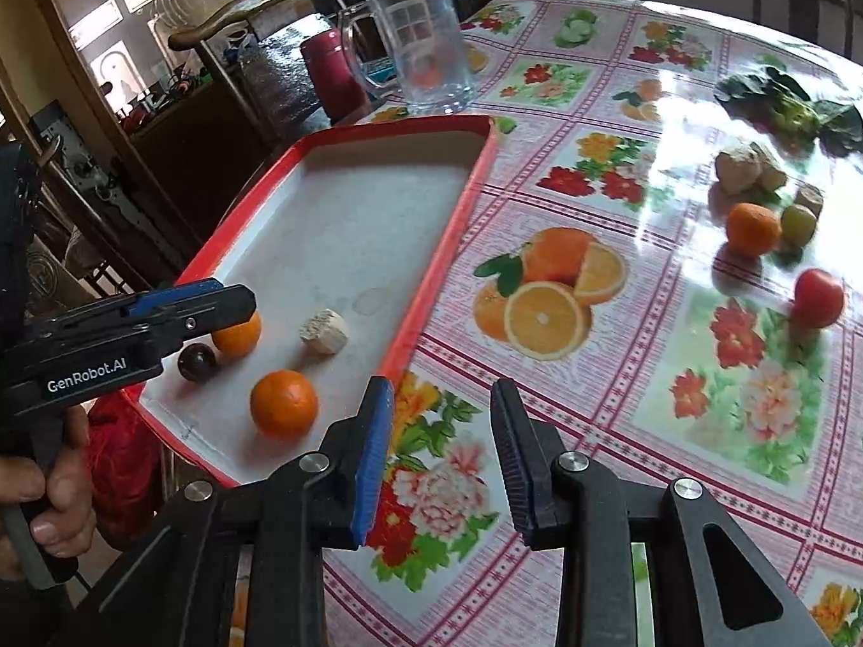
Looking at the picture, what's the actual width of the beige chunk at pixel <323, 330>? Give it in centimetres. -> 2.5cm
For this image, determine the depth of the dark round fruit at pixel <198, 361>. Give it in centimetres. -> 21.6cm
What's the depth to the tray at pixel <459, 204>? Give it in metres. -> 0.225m
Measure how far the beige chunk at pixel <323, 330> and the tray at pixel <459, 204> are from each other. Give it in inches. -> 4.1in
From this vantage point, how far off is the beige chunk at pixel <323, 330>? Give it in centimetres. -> 20.4cm
